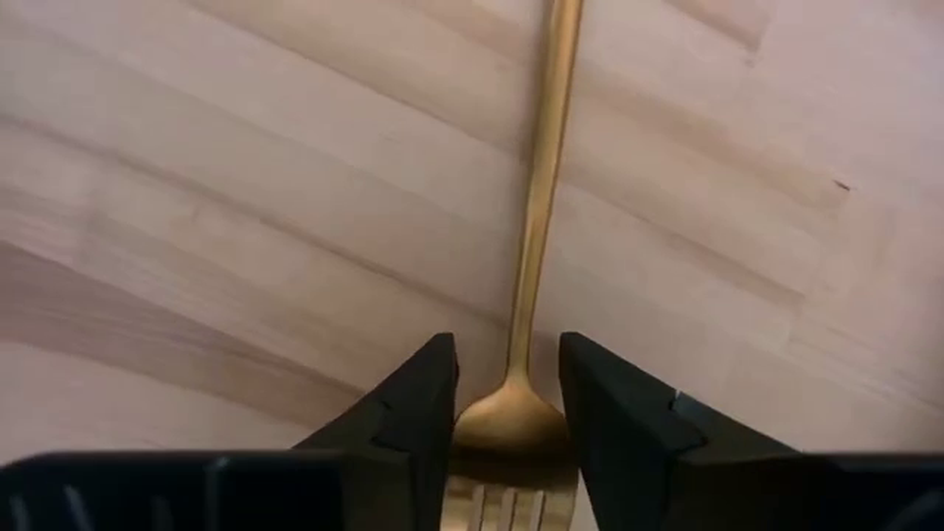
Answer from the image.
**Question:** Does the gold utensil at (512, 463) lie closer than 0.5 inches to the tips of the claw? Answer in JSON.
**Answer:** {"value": false}

